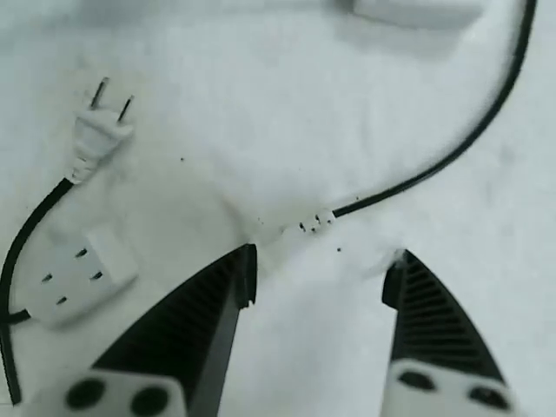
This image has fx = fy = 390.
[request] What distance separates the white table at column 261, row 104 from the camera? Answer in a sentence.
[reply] The camera is separated from the white table at column 261, row 104 by 17.6 cm.
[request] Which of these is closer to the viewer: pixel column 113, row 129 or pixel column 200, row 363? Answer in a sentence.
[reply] Of pixel column 200, row 363 and pixel column 113, row 129, the one nearer the lens is pixel column 200, row 363.
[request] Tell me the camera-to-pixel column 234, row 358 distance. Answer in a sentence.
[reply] From where the picture was taken, pixel column 234, row 358 is about 18.6 cm away.
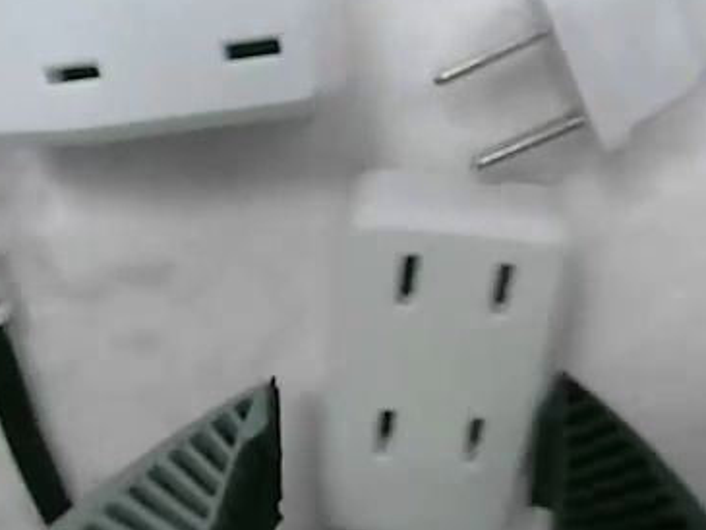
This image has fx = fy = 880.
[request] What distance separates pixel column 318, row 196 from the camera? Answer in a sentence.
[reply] The camera is separated from pixel column 318, row 196 by 11.5 cm.
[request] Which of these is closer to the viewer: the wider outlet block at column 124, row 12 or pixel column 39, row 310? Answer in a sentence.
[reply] Of pixel column 39, row 310 and the wider outlet block at column 124, row 12, the one nearer the lens is the wider outlet block at column 124, row 12.
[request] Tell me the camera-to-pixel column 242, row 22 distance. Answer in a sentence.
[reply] From where the picture was taken, pixel column 242, row 22 is about 9.6 cm away.
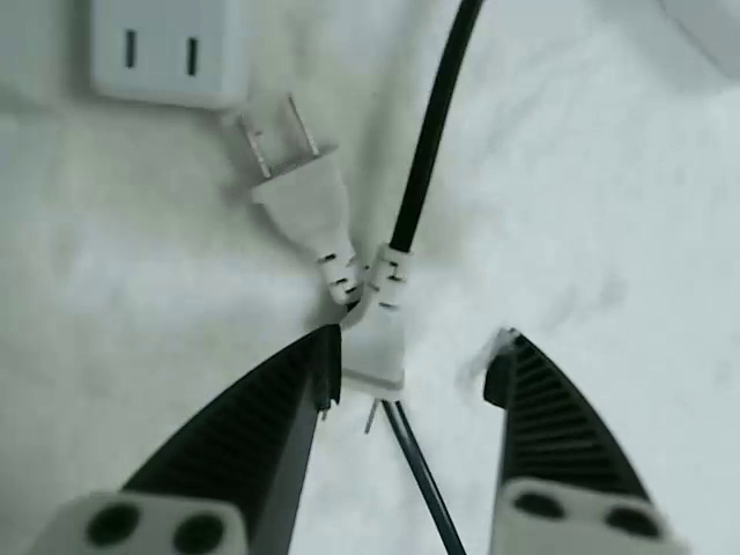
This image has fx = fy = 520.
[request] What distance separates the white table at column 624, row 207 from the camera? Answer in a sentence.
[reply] The camera is separated from the white table at column 624, row 207 by 14.3 cm.
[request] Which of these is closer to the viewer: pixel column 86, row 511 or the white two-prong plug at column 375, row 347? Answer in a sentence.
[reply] Of the white two-prong plug at column 375, row 347 and pixel column 86, row 511, the one nearer the lens is pixel column 86, row 511.
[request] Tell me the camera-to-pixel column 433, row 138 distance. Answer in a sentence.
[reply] From where the picture was taken, pixel column 433, row 138 is about 12.4 cm away.
